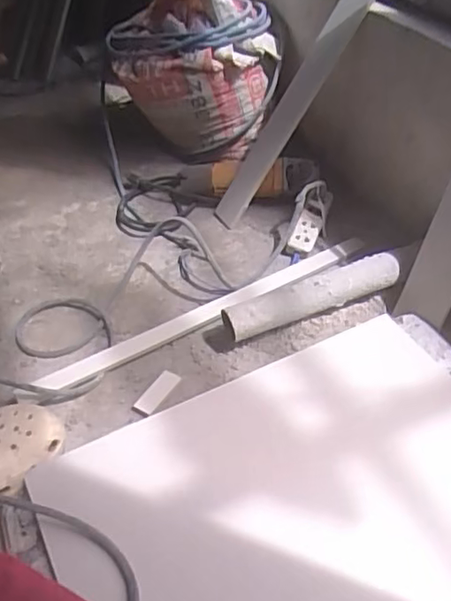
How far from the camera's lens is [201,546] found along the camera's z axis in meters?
0.588

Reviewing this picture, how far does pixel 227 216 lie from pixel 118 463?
1.643 feet

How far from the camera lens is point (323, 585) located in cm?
55.5

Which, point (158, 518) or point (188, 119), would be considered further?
point (188, 119)

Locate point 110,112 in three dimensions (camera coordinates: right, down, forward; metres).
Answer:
(-0.262, -0.430, 1.352)

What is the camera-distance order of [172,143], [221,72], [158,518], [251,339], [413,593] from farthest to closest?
1. [172,143]
2. [221,72]
3. [251,339]
4. [158,518]
5. [413,593]

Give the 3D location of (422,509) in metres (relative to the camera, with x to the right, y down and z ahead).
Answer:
(0.210, 0.223, 0.602)

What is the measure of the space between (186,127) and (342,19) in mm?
340

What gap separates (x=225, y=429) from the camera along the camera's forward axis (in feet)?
2.251

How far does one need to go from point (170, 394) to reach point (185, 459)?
10.6 cm

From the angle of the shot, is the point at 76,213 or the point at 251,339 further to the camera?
the point at 76,213

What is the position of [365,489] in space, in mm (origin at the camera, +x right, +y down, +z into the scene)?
(154, 208, 624)

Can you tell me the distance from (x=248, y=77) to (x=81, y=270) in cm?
42.7

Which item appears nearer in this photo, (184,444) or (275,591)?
(275,591)

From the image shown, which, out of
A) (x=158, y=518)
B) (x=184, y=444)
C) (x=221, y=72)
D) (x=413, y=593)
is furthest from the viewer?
(x=221, y=72)

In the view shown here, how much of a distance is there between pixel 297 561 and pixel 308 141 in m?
0.655

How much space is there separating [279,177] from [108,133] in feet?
1.133

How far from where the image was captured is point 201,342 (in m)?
0.818

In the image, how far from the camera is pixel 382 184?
3.253ft

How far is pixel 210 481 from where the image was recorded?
2.110ft

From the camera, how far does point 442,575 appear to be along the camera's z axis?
1.797 feet

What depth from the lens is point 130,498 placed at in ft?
2.073

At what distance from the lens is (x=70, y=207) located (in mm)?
1054
